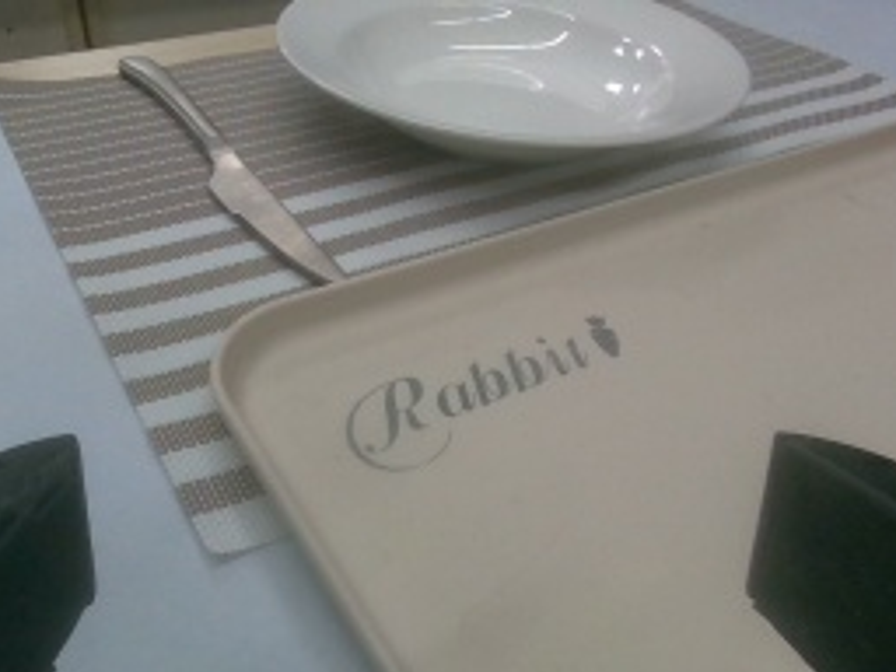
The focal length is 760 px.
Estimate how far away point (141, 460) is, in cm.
20.5
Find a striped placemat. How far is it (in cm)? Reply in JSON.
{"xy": [390, 201], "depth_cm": 30.5}
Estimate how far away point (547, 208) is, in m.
0.306
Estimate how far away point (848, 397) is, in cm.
23.2
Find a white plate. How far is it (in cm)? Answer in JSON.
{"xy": [519, 78], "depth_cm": 38.1}
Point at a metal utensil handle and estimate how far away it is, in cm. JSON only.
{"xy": [141, 71], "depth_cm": 37.4}
